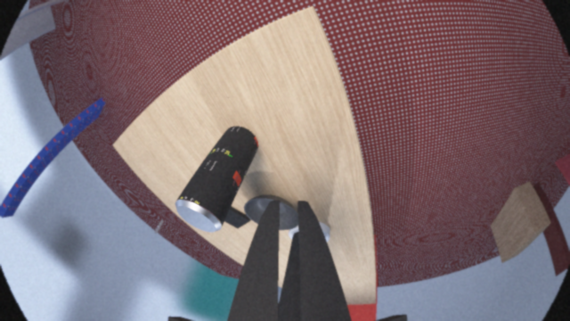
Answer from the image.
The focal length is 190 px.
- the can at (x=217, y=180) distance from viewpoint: 18 centimetres.
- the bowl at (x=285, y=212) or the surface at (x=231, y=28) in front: The bowl at (x=285, y=212).
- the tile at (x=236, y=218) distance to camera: 41 centimetres.
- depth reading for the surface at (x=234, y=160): 20 centimetres.
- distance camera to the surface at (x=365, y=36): 66 centimetres.
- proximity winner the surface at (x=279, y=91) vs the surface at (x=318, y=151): The surface at (x=279, y=91).
